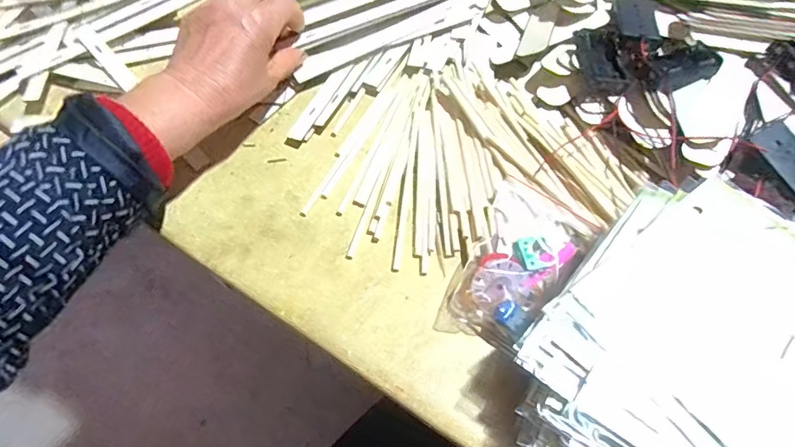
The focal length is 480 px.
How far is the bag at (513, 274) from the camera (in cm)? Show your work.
Edge pixels: (552, 199), (482, 339)
True span ≈ 11.0 cm
Apparent span = sqrt((552 - 482)^2 + (339 - 199)^2) = 157 px
Distance = focal length * true span / apparent span = 480 * 11.0 / 157 = 33.6 cm
